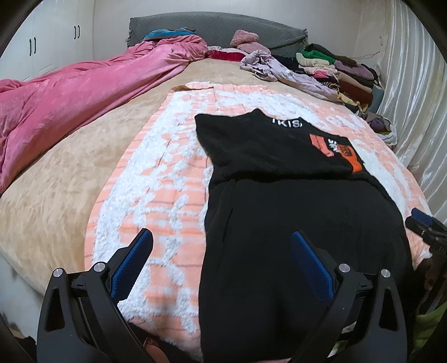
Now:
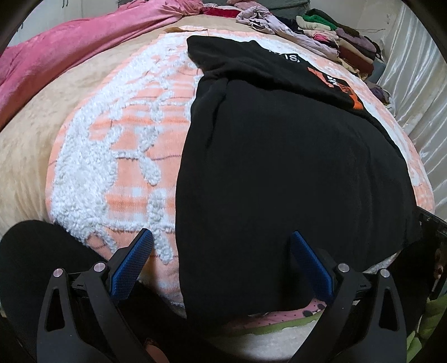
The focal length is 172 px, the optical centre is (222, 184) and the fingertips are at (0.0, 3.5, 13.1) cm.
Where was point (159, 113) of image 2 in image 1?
[177, 223]
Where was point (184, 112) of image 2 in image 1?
[198, 223]
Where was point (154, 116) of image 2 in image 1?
[174, 226]
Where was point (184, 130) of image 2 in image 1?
[200, 242]
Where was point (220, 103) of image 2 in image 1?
[228, 220]
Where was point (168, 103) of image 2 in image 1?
[184, 212]
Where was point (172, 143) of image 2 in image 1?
[191, 254]
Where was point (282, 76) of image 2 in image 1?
[284, 163]
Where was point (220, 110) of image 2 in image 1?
[229, 226]
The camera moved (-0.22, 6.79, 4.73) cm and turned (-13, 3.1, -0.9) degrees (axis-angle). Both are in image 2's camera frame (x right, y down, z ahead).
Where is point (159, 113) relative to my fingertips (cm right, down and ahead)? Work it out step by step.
In image 1: (177, 223)
Lens distortion: too large to triangulate
Estimated depth: about 14.7 cm
Right of the camera: about -6.0 cm
Down from the camera: about -6.8 cm
Offset = (right, down, depth) - fingertips = (-6.0, -6.8, 14.7) - (0.0, 3.5, 13.1) = (-6.0, -10.3, 1.6) cm
Would closing now pinch that exact spot? no
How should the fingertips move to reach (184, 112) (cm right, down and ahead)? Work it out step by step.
In image 1: (198, 223)
Lens distortion: too large to triangulate
Estimated depth: about 15.1 cm
Right of the camera: about -3.6 cm
Down from the camera: about -6.8 cm
Offset = (right, down, depth) - fingertips = (-3.6, -6.8, 15.1) - (0.0, 3.5, 13.1) = (-3.6, -10.3, 2.0) cm
Would closing now pinch that exact spot? no
